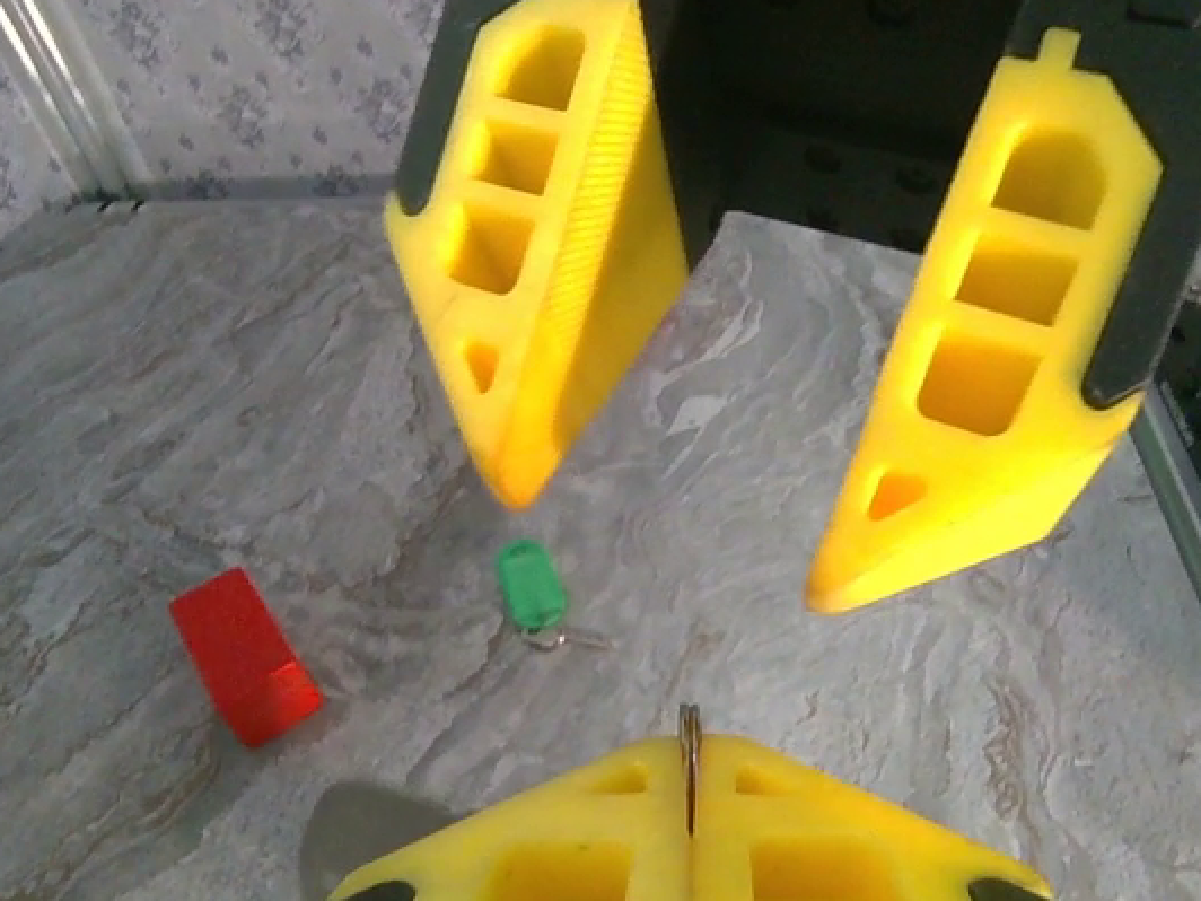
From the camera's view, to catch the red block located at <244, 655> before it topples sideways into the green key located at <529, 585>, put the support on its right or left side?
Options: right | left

right

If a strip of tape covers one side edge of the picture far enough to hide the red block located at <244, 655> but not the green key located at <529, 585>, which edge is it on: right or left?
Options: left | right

left

